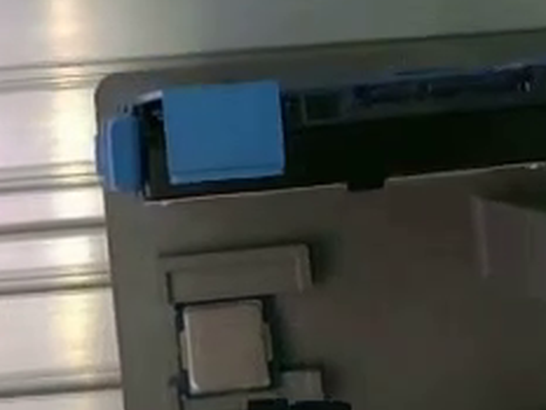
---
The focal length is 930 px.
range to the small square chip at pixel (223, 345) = 14 inches
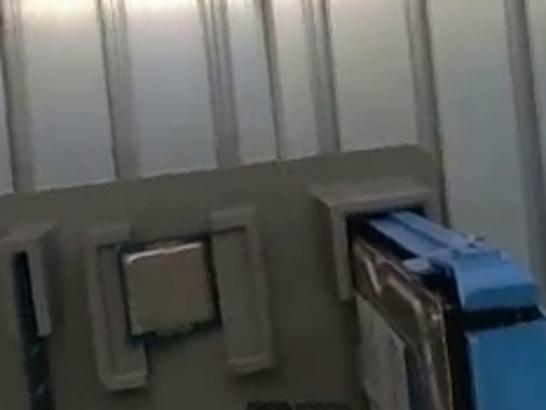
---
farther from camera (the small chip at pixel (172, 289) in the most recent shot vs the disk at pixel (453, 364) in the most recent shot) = The small chip
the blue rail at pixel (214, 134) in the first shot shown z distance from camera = 8 inches
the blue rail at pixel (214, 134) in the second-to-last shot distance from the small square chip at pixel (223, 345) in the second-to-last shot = 6 inches
